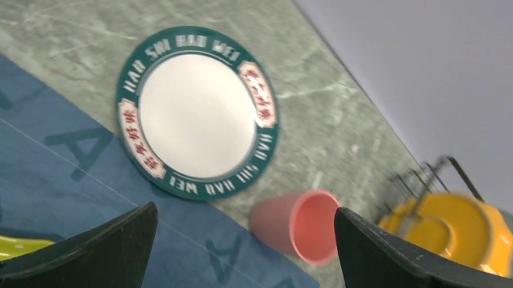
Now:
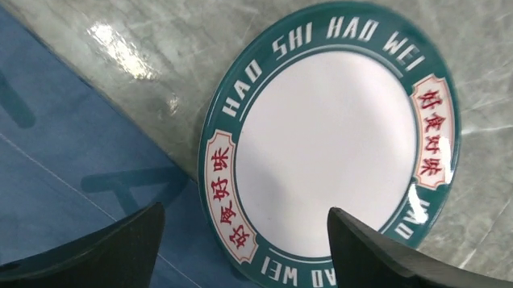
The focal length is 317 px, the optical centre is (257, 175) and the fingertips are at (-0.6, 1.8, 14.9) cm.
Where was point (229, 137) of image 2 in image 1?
[133, 104]
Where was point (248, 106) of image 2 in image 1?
[140, 86]
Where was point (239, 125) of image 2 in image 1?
[137, 97]
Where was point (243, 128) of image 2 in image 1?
[141, 99]
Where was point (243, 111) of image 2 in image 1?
[138, 89]
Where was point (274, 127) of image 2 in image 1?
[160, 98]
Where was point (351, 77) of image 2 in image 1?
[200, 67]
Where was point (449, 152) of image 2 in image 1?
[272, 103]
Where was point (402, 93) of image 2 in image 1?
[233, 73]
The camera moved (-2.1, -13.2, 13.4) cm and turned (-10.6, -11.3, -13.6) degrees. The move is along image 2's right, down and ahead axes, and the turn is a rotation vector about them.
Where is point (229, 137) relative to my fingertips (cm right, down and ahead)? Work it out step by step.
Same point in image 1: (133, 104)
Lens distortion: small
With the camera's turn undone = (133, 104) rotated by (10.6, 11.3, 13.6) degrees = (222, 24)
Shift in y = 24 − 137 = -113 px
Pixels from centre = 24 − 175 = -151 px
Depth = (focal length × move down − pixels from centre × move ahead) ÷ shift = (317 × (-13.2) − (-151) × 13.4) ÷ (-113) = (-4184.4 − (-2023.4)) ÷ (-113) = -2161 ÷ (-113) = 19.1 cm
Right of the camera = (x − centre x) × depth ÷ focal length = (229 − 257) × 19.1 ÷ 317 = -1.7 cm
Down from the camera = (y − centre y) × depth ÷ focal length = (137 − 175) × 19.1 ÷ 317 = -2.3 cm
Offset = (right, down, depth) − fingertips = (-1.7, -2.3, 19.1) − (-0.6, 1.8, 14.9) = (-1.1, -4.1, 4.2) cm
Would closing now pinch that exact spot? no
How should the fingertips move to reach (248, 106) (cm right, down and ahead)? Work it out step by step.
Same point in image 1: (140, 86)
Lens distortion: small
With the camera's turn undone = (140, 86) rotated by (10.6, 11.3, 13.6) degrees = (232, 6)
Shift in y = 6 − 106 = -100 px
Pixels from centre = 6 − 175 = -169 px
Depth = (focal length × move down − pixels from centre × move ahead) ÷ shift = (317 × (-13.2) − (-169) × 13.4) ÷ (-100) = (-4184.4 − (-2264.6)) ÷ (-100) = -1919.8 ÷ (-100) = 19.2 cm
Right of the camera = (x − centre x) × depth ÷ focal length = (248 − 257) × 19.2 ÷ 317 = -0.5 cm
Down from the camera = (y − centre y) × depth ÷ focal length = (106 − 175) × 19.2 ÷ 317 = -4.2 cm
Offset = (right, down, depth) − fingertips = (-0.5, -4.2, 19.2) − (-0.6, 1.8, 14.9) = (0.1, -6.0, 4.3) cm
Would closing now pinch that exact spot? no
